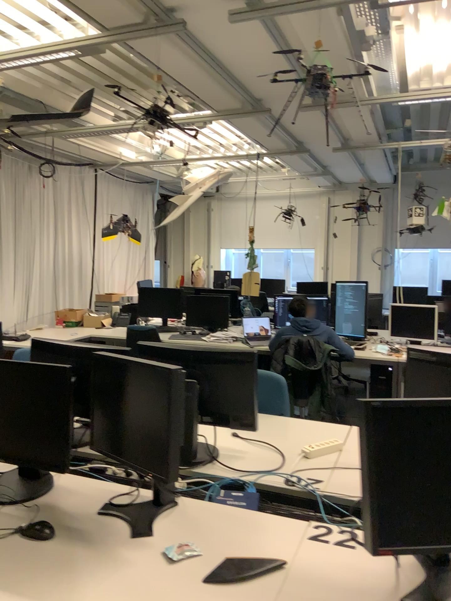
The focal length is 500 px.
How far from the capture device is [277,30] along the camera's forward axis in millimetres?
2826

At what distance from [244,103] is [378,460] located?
3471 millimetres

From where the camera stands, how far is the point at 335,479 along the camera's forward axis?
192 centimetres

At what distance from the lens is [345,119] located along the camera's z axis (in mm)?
4363

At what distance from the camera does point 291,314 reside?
445cm

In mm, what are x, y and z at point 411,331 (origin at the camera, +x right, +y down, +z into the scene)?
(1808, 360, 4840)

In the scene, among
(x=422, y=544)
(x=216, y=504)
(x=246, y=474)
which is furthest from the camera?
(x=246, y=474)

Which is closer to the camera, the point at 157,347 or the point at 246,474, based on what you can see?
the point at 246,474

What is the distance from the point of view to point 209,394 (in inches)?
83.3

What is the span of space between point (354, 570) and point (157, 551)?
1.80 ft

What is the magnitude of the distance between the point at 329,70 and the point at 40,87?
2804 mm

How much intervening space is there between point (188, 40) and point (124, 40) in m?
0.38

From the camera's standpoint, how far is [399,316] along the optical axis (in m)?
4.90

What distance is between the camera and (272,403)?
2738 millimetres

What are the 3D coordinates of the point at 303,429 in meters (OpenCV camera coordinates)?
(0.38, 0.66, 2.43)

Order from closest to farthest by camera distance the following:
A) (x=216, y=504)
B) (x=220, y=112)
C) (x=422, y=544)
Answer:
(x=422, y=544) → (x=216, y=504) → (x=220, y=112)

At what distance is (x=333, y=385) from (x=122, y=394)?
325cm

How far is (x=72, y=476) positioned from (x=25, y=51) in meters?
2.64

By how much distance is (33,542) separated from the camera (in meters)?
1.48

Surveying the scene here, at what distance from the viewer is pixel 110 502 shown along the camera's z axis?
1.71 m

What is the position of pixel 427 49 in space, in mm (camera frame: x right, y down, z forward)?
(1478, -1783, 3637)

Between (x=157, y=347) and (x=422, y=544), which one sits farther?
(x=157, y=347)
